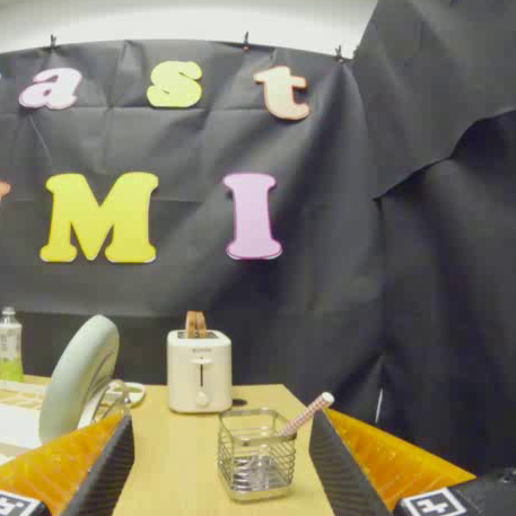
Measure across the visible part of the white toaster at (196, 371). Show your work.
True span ≈ 11.7 cm
Endpoints: (167, 371), (230, 371)
Apparent span = 230 - 167 = 63 px
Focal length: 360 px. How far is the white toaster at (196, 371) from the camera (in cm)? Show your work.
Distance = focal length · true span / apparent span = 360 · 11.7 / 63 = 66.9 cm
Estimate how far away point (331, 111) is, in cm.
112.3
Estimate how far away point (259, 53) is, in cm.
117.0
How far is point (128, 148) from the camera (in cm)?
105.2
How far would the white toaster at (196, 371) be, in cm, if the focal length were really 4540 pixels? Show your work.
Distance = focal length · true span / apparent span = 4540 · 11.7 / 63 = 843.1 cm
